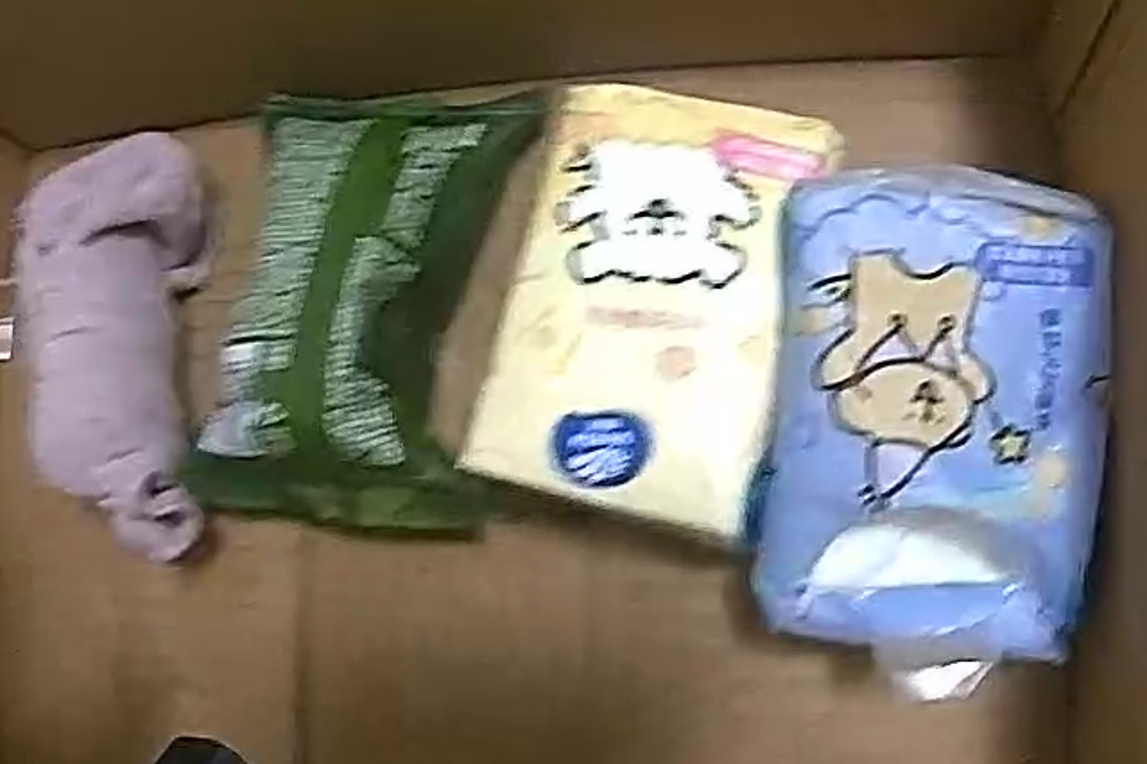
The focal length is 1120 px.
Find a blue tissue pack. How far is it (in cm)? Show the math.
Position in the image: (945, 303)
Edge pixels: (913, 670), (960, 170)
Apparent size = sqrt((960 - 913)^2 + (670 - 170)^2) = 502 px
Actual size: about 10.0 cm
Depth = focal length * actual size / apparent size = 1120 * 10.0 / 502 = 22.3 cm
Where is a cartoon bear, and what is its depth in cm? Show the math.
Position in the image: (904, 384)
Edge pixels: (884, 251), (919, 470)
Apparent size = sqrt((919 - 884)^2 + (470 - 251)^2) = 222 px
Actual size: about 4.4 cm
Depth = focal length * actual size / apparent size = 1120 * 4.4 / 222 = 22.2 cm
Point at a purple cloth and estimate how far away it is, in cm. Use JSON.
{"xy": [108, 239], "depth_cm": 25.0}
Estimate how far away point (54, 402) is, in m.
0.245
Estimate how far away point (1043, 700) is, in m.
0.249
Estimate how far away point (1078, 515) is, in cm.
21.7
